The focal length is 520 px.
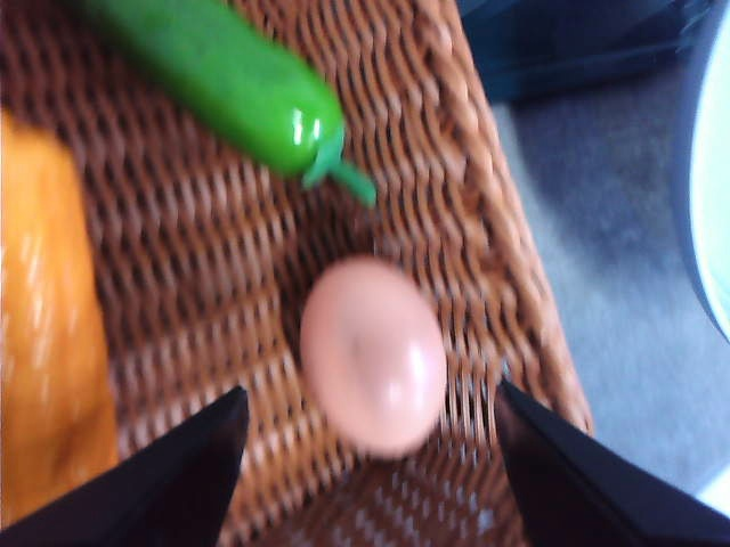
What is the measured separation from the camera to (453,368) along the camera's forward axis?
0.18m

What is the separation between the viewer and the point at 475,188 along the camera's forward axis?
6.11 inches

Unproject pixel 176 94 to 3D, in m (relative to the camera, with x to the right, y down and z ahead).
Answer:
(-0.058, -0.051, 0.148)

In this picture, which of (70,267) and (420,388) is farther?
(420,388)

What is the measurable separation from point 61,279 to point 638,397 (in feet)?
0.86

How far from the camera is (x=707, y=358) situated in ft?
0.96

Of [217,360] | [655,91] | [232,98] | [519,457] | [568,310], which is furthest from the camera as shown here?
[655,91]

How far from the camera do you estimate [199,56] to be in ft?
0.46

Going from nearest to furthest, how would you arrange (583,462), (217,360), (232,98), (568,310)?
(583,462)
(232,98)
(217,360)
(568,310)

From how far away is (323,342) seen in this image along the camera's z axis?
0.15 m

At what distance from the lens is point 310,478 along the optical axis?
179mm

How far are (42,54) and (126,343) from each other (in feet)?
0.29

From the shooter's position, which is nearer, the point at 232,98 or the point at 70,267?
the point at 70,267

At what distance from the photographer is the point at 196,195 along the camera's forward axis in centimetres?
16.7

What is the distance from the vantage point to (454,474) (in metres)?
0.18

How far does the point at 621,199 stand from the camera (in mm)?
268

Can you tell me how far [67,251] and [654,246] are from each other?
27.1 cm

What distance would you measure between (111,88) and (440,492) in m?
0.17

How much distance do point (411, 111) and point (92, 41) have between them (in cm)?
9.8

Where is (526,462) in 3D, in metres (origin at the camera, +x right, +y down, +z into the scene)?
(0.029, 0.038, 0.104)

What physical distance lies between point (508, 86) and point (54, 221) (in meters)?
0.20

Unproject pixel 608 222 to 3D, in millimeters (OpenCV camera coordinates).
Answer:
(116, -25, 264)

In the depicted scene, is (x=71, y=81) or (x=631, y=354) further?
(x=631, y=354)
